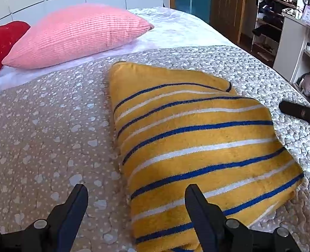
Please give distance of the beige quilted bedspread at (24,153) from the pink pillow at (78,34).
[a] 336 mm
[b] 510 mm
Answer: [a] 336 mm
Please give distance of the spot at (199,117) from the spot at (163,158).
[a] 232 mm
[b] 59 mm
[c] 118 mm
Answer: [b] 59 mm
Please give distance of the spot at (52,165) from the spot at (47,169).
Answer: 9 mm.
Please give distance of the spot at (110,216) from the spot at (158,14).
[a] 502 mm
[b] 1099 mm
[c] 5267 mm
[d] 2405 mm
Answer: [b] 1099 mm
